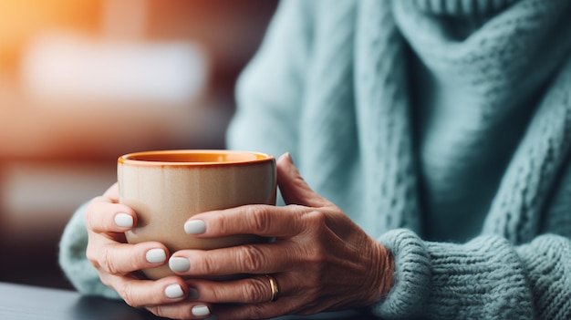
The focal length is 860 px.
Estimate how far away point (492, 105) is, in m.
0.756
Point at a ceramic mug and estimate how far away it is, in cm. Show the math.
Position in the image: (190, 193)
Edges: (120, 202), (275, 177)
Span in the image = √((275 − 120)² + (202 − 177)²) = 157 px
Real span ≈ 8.8 cm
Distance from the camera = focal length × real span ÷ span in the image = 860 × 8.8 ÷ 157 = 48.2 cm
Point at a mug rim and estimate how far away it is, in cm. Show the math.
Position in the image: (193, 151)
Edges: (117, 160), (274, 157)
Span in the image = √((274 − 117)² + (160 − 157)²) = 157 px
Real span ≈ 9.2 cm
Distance from the camera = focal length × real span ÷ span in the image = 860 × 9.2 ÷ 157 = 50.4 cm
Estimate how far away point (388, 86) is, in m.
0.816
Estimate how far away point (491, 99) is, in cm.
75.3
